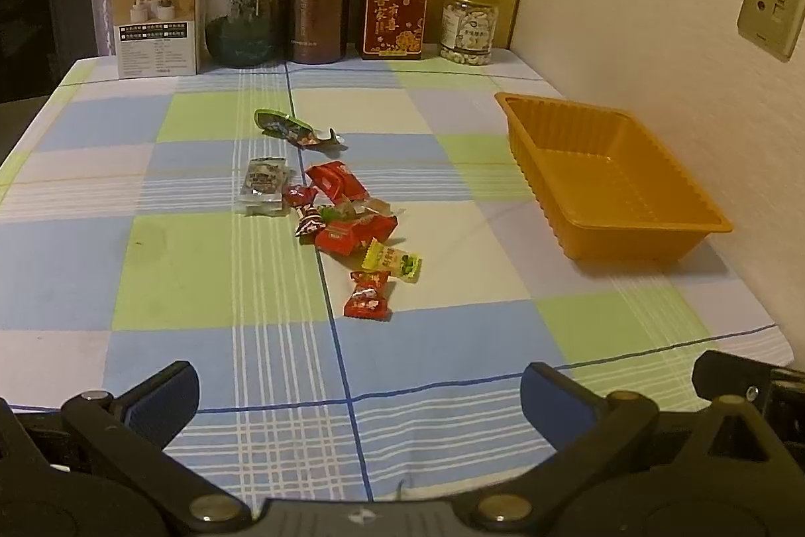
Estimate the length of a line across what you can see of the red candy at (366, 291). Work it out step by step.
True span ≈ 3.8 cm
Endpoints: (366, 272), (366, 318)
Apparent span = 318 - 272 = 46 px
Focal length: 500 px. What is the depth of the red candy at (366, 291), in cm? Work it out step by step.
Distance from the camera = focal length * true span / apparent span = 500 * 3.8 / 46 = 41.3 cm
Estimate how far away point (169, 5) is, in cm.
63.8
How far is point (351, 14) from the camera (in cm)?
80.7
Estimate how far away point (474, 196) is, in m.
0.52
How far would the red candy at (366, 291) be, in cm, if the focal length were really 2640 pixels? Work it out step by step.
Distance from the camera = focal length * true span / apparent span = 2640 * 3.8 / 46 = 218.1 cm
